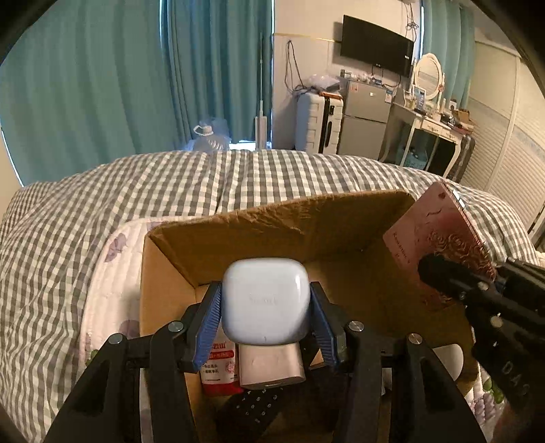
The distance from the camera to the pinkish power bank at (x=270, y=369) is 135 mm.
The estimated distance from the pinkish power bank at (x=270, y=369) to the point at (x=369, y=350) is 101 mm.
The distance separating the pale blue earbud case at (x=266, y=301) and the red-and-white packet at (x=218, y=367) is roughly 98 mm.
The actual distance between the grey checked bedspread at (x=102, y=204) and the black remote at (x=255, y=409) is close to 346 mm.
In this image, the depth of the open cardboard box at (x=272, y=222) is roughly 154 mm.
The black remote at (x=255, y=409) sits 133 mm from the camera.
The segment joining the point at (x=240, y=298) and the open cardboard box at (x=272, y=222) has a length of 70 mm.
